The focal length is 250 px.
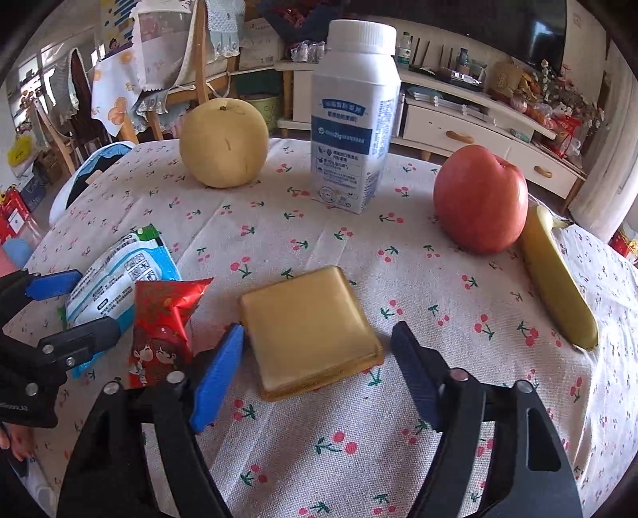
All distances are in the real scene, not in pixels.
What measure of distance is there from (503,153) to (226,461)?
1395 millimetres

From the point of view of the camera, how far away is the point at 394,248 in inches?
6.19

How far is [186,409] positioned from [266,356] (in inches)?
1.99

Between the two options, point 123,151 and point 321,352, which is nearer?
point 321,352

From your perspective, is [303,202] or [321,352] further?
[303,202]

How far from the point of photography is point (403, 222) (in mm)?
174

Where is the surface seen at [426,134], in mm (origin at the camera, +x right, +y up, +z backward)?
(497, 609, -963)

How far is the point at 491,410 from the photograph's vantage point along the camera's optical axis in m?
0.057

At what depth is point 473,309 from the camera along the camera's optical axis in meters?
0.128

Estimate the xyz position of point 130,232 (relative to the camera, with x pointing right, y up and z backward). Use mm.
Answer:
(-171, 29, -170)

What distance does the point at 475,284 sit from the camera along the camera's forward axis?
0.140 m

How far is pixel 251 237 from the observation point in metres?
0.164

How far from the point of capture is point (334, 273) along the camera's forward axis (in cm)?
13.5

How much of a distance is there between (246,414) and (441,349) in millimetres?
104

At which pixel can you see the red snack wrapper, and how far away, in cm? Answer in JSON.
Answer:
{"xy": [164, 327], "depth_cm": 9.3}

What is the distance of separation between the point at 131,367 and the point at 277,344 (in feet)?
0.257

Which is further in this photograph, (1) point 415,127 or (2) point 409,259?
(1) point 415,127

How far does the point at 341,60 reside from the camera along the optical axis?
10.2 cm

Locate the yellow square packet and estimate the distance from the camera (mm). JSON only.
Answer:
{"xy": [309, 331], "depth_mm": 114}
